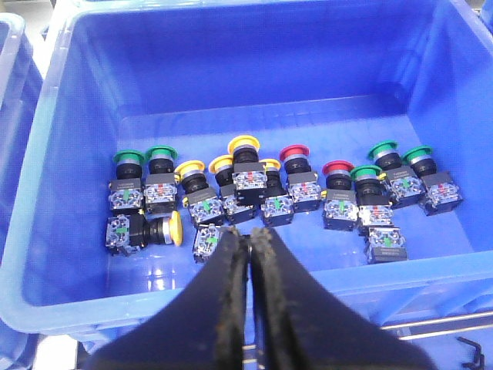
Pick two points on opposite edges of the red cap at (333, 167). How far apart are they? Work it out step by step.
True size ≈ 3.4 cm
Edges: (322, 169), (352, 164)
Size in pixels = √((352 − 322)² + (169 − 164)²) = 30 px
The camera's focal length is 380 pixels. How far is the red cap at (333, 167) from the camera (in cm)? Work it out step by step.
Depth = focal length × true size ÷ size in pixels = 380 × 3.4 ÷ 30 = 43.1 cm
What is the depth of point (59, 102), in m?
0.331
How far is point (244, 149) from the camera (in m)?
0.434
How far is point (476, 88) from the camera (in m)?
0.390
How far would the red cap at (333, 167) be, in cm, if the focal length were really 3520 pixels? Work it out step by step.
Depth = focal length × true size ÷ size in pixels = 3520 × 3.4 ÷ 30 = 398.9 cm
